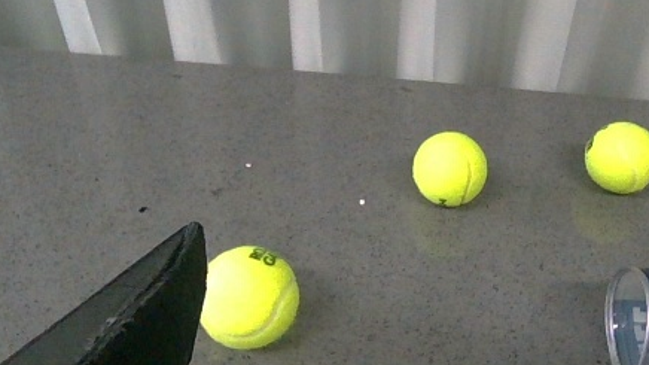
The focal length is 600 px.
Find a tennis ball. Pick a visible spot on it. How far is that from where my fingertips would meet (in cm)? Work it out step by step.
Where the fingertips would meet: pixel (441, 250), depth ≈ 10.2 cm
Tennis ball: pixel (252, 295), depth ≈ 37.9 cm
Ahead = object depth − fingertip depth = 37.9 − 10.2 = 27.7 cm
Right of the fingertips ≈ -9.6 cm
Down from the fingertips ≈ 8.8 cm
Straight-line distance = √(ahead² + right² + down²) = √(27.7² + (-9.6)² + 8.8²) = 30.6 cm
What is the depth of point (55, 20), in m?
0.783
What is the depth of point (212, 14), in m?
0.737
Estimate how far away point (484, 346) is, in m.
0.417
